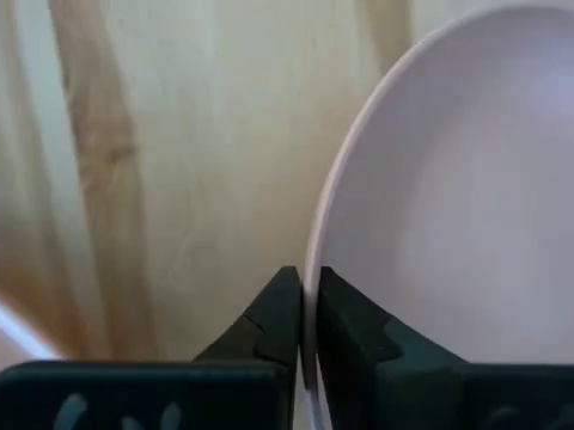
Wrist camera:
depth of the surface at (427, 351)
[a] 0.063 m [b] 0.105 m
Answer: a
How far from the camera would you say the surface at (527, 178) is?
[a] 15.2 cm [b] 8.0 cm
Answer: a
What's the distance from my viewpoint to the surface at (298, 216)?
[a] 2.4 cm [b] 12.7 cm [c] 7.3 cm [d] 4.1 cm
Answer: b
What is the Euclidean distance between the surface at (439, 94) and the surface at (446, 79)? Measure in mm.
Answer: 5 mm.
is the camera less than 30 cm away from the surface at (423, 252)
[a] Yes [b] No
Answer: a
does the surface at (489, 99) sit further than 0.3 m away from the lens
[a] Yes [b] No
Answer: b
